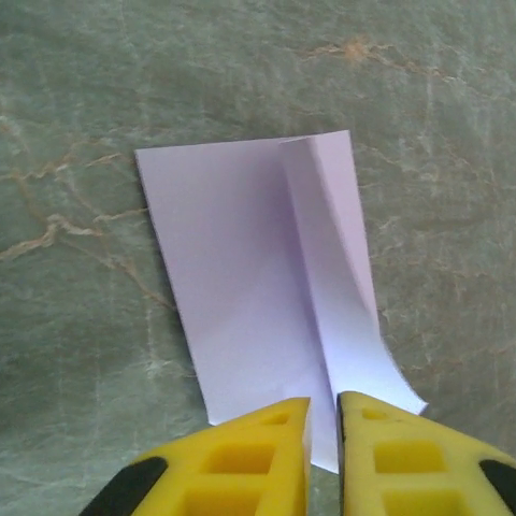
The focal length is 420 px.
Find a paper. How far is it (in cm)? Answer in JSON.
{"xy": [257, 219], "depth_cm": 16.4}
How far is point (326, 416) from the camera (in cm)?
19.1
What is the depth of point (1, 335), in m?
0.112
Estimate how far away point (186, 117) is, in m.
0.146
